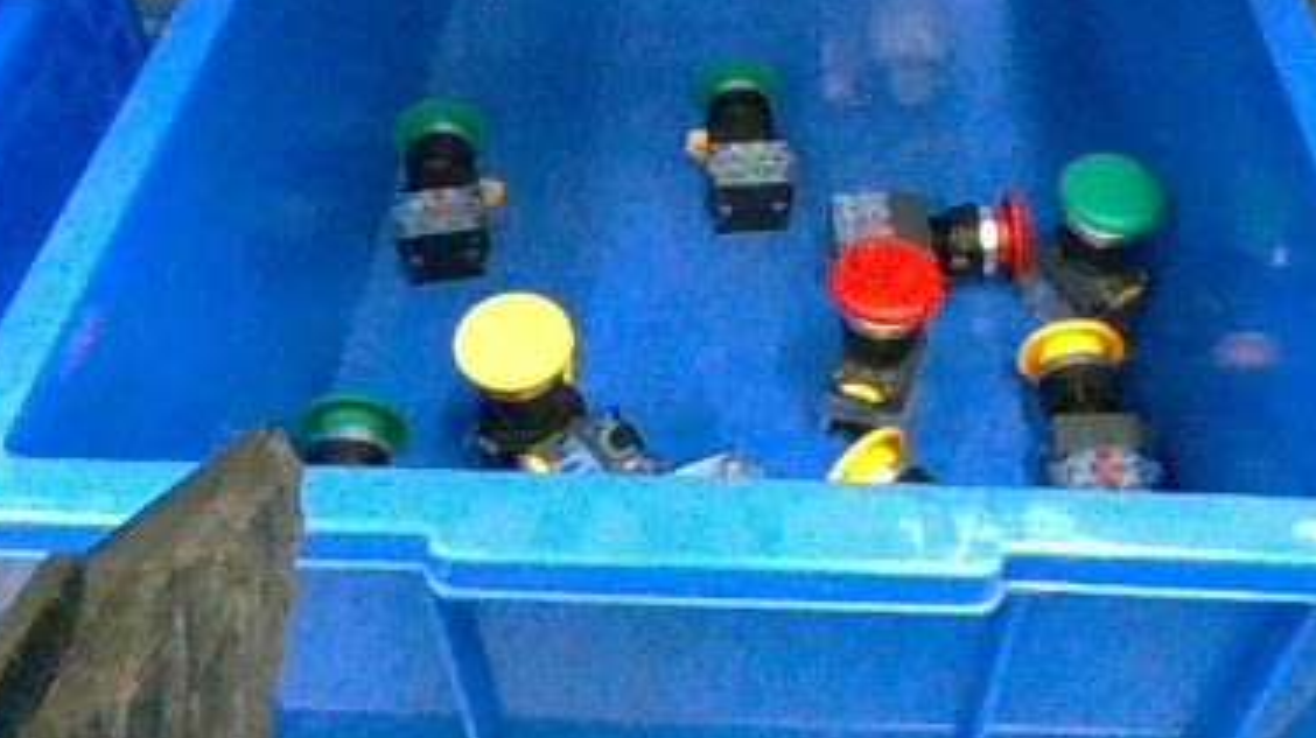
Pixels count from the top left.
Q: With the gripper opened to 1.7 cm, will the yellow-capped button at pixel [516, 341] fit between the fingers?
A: no
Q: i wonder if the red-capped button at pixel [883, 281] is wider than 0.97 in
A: yes
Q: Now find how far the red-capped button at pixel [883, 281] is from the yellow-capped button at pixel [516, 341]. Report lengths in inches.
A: 5.2 in
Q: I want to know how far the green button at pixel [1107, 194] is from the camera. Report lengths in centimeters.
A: 52.0 cm
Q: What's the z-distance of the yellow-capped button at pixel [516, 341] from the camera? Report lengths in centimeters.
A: 47.4 cm
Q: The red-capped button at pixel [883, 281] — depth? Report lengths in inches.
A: 19.8 in
